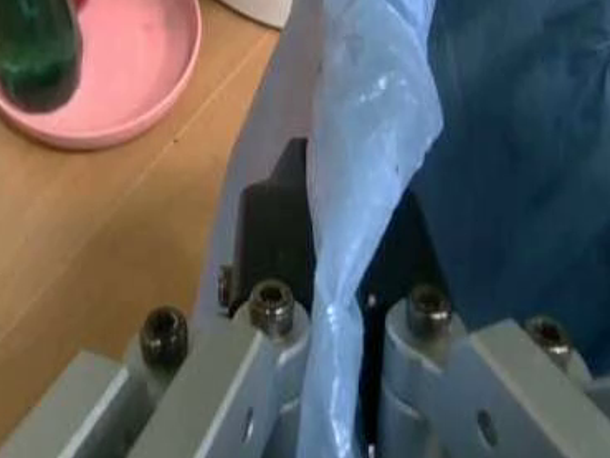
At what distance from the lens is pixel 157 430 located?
0.232ft

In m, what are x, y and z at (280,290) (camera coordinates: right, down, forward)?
(-0.004, 0.008, 0.094)

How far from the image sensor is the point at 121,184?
0.467 m

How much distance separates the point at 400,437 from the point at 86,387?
5.3cm

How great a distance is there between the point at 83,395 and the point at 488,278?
0.642 ft

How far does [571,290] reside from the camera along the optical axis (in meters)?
0.236

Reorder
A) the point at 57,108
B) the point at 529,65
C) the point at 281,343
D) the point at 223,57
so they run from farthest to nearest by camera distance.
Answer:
the point at 223,57 → the point at 57,108 → the point at 529,65 → the point at 281,343

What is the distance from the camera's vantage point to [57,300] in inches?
16.44

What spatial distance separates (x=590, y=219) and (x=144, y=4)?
450 mm

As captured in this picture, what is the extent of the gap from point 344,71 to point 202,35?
1.583ft

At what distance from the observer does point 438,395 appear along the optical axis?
0.088m

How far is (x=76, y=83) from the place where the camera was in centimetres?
47.7

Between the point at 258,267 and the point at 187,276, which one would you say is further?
the point at 187,276

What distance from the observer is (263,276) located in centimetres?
10.1

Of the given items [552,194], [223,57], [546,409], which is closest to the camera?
[546,409]

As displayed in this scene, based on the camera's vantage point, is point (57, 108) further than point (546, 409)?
Yes

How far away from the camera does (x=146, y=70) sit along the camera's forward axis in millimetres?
503

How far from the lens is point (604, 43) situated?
190 millimetres

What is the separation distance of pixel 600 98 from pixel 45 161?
0.427 metres

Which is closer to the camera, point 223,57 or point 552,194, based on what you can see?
point 552,194

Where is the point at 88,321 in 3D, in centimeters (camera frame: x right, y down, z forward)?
(-17.2, 5.5, 41.7)

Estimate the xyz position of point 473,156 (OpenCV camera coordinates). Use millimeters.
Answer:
(68, -22, 217)

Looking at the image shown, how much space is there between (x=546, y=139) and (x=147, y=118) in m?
0.358
